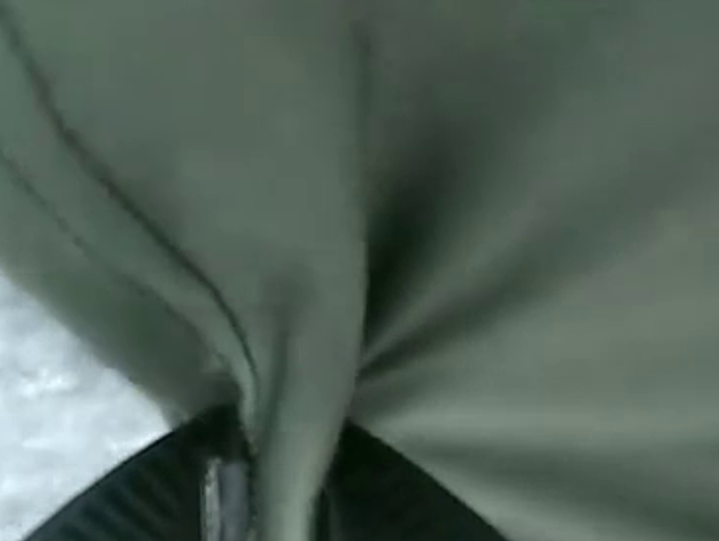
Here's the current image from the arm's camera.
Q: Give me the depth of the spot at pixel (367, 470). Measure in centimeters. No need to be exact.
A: 11
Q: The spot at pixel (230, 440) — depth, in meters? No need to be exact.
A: 0.12
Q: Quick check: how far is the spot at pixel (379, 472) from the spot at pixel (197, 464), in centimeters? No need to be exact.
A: 2
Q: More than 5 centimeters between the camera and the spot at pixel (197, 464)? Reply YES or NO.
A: YES
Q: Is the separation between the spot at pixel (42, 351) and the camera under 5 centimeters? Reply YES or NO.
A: NO
